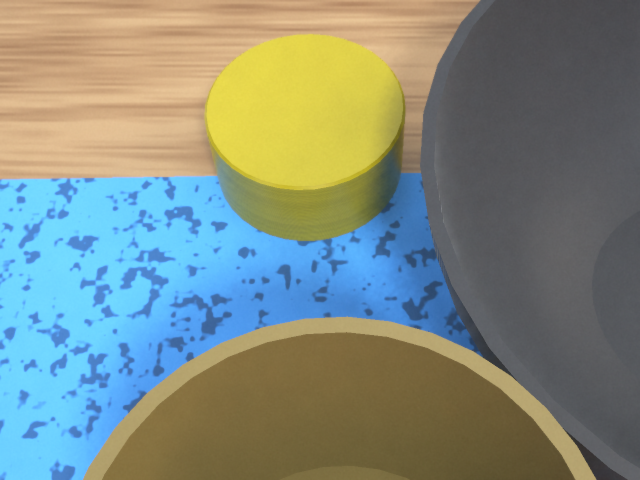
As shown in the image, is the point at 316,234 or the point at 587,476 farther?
the point at 316,234

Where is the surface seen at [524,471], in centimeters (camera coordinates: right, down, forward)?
(3.7, 4.2, 15.6)

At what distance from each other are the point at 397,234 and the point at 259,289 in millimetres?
44

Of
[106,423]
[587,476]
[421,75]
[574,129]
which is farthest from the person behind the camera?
[421,75]

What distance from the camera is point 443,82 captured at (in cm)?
19.7

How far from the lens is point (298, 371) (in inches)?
6.40

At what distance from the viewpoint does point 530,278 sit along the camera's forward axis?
9.15 inches

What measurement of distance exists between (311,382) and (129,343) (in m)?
0.089

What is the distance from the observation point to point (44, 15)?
12.27 inches

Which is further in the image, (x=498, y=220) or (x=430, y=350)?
(x=498, y=220)

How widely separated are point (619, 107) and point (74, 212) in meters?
0.167

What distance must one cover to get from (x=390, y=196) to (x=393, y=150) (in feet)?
0.073

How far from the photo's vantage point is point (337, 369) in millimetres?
163

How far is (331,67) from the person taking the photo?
254 mm

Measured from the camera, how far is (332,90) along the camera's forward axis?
24.9 cm

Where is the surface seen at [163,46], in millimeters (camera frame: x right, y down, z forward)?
(-55, -68, 301)

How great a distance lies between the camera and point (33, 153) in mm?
279
